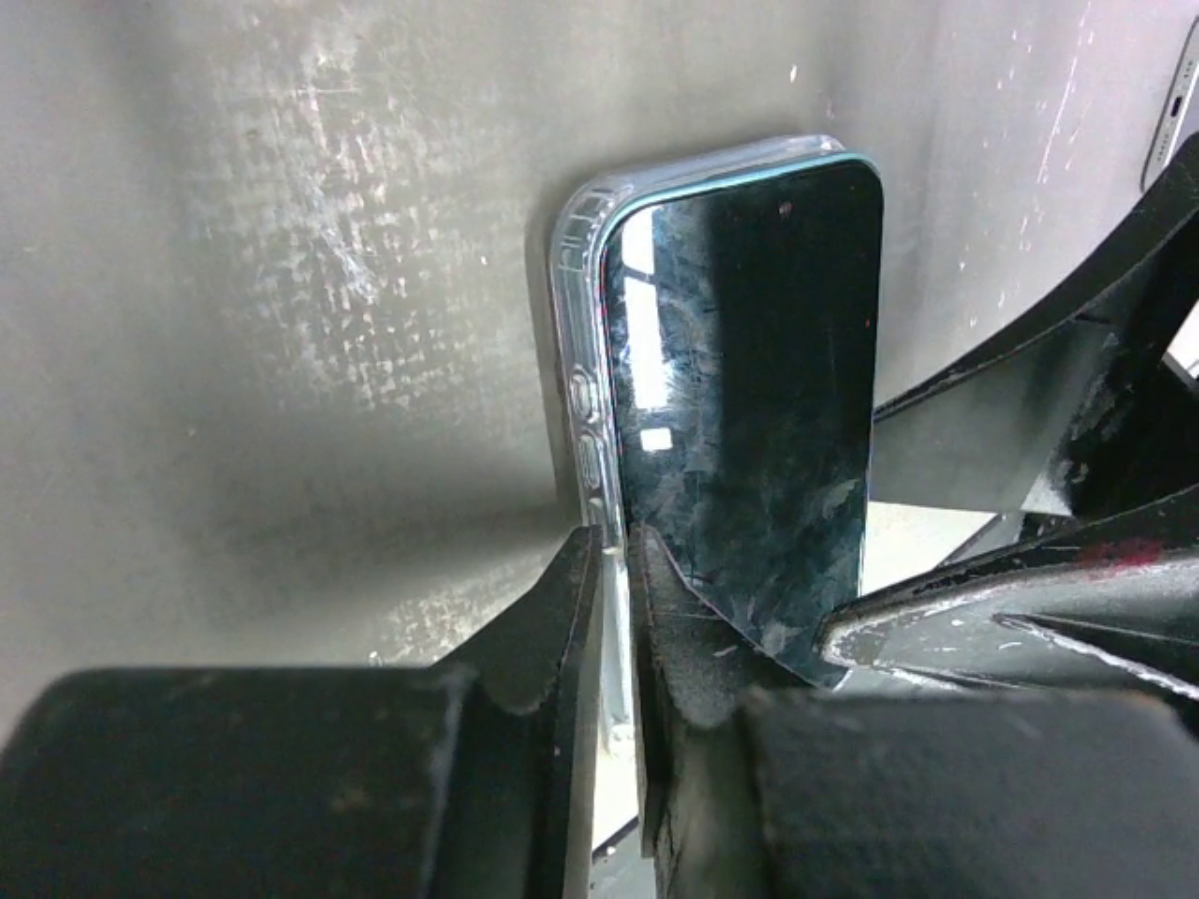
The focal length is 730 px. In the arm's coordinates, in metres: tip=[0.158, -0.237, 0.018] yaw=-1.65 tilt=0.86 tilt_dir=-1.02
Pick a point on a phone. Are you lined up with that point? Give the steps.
Phone: at (714, 280)
Where the gripper would land if lowered straight down: (584, 528)
Offset right in the image ≈ 0.017 m
Offset up in the image ≈ 0.053 m
Image right, in the arm's axes = (cos(yaw), sin(yaw)) = (cos(-1.65), sin(-1.65)) = (-0.079, -0.997)
Image up, in the arm's axes = (-sin(yaw), cos(yaw)) = (0.997, -0.079)
Move = offset right · image right + offset up · image up = 0.017 · (-0.079, -0.997) + 0.053 · (0.997, -0.079) = (0.051, -0.021) m
Goal = tip + move = (0.158, -0.237) + (0.051, -0.021) = (0.209, -0.258) m
Length of the move = √(0.051² + (-0.021)²) = 0.055 m
Lined up (within 0.02 m)? 0.055 ≥ 0.02, so no
